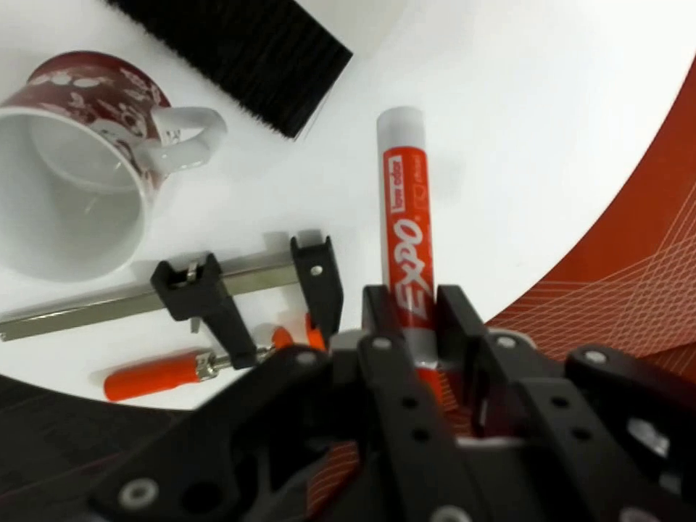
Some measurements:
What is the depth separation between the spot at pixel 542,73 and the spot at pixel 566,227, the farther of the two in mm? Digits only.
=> 68
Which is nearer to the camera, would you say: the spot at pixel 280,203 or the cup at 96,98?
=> cup at 96,98
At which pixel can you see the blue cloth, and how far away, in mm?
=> not in frame
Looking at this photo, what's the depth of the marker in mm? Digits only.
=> 171
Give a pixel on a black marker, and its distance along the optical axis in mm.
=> not in view
